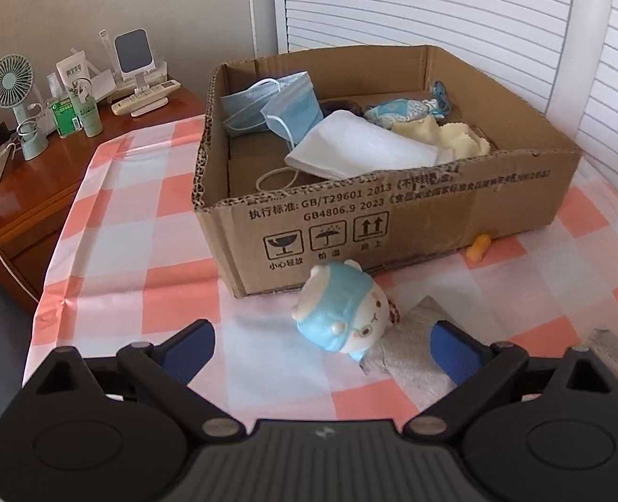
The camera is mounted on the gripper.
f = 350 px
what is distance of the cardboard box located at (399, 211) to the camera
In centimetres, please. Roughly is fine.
19 cm

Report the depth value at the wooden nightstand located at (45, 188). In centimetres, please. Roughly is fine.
43 cm

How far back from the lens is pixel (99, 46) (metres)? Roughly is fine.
0.62 m

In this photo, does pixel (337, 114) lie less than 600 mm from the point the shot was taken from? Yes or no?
yes

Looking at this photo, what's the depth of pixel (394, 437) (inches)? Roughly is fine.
2 in

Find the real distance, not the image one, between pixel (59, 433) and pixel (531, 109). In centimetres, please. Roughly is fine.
32 cm

